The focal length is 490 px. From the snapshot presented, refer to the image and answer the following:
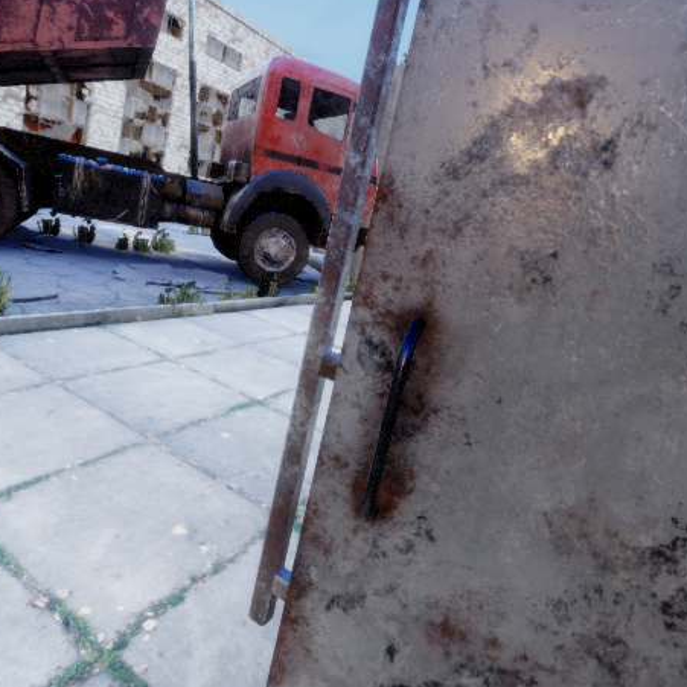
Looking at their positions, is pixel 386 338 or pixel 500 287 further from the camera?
pixel 386 338

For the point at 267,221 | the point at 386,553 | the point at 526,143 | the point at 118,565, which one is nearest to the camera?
the point at 526,143

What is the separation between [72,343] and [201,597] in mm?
2945

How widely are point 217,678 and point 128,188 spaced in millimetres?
6651

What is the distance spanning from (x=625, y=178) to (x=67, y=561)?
229 cm

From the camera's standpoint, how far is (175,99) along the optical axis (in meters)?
25.2

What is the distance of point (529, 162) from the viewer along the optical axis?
33.2 inches

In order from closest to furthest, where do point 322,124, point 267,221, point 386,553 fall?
point 386,553 < point 267,221 < point 322,124

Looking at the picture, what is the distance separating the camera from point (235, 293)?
7.09 metres

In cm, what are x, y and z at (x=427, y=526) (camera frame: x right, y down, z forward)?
(17, 37, 104)

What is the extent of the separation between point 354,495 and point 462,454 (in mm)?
255

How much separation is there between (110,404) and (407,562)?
2.80 m

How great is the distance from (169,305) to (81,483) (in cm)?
323

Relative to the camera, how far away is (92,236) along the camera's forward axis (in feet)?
29.1

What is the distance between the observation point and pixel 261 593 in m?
1.92

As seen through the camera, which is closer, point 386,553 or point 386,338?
point 386,338

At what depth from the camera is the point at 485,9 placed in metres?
0.82

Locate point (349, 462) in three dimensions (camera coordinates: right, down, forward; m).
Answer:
(0.01, 0.25, 1.07)

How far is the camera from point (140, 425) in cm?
312

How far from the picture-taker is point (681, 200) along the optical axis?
0.78 meters

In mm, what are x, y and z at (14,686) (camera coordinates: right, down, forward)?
(-976, 1005, 1552)

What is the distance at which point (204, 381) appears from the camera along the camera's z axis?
400cm

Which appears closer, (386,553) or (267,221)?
(386,553)
